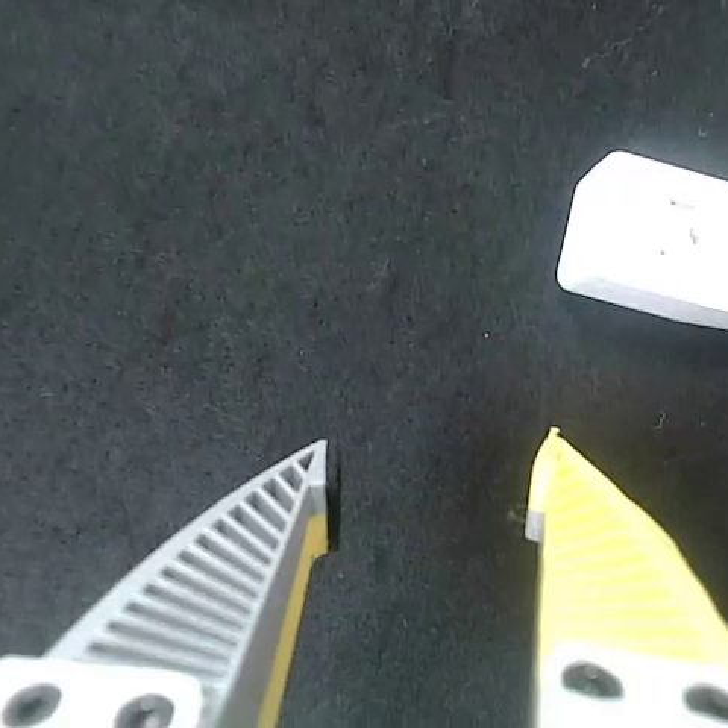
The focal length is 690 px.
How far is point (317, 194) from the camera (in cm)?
17.8
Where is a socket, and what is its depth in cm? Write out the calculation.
Location: (681, 258)
Edges: (681, 322), (721, 179)
Size in the image = sqrt((721 - 681)**2 + (322 - 179)**2) = 148 px
Physical size ~ 3.3 cm
Depth = focal length * physical size / size in the image = 690 * 3.3 / 148 = 15.4 cm
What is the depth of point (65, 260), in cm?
17.9
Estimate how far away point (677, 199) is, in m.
0.152
